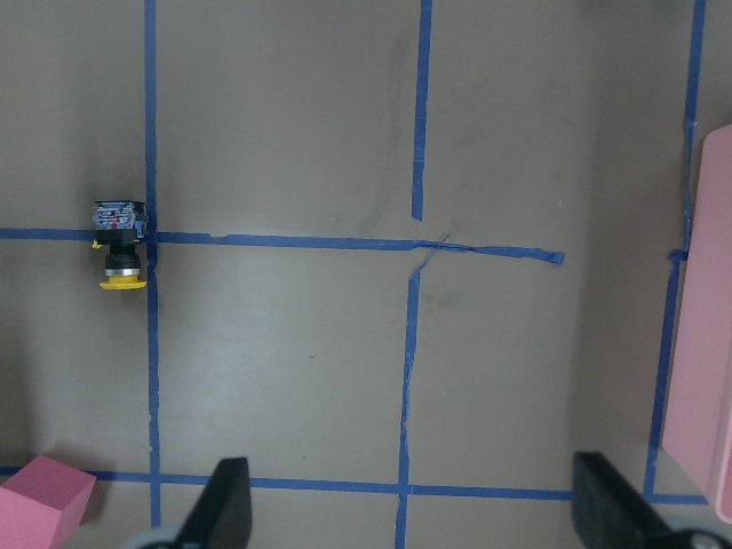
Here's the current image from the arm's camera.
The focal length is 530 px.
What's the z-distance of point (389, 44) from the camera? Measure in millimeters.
Close to 461 mm.
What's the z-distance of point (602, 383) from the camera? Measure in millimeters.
Close to 494 mm.
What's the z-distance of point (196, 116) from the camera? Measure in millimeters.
Close to 472 mm.
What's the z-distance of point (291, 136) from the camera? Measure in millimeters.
Close to 472 mm.
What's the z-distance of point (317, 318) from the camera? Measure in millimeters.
Close to 492 mm.
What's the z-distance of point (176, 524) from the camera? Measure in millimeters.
Close to 520 mm.
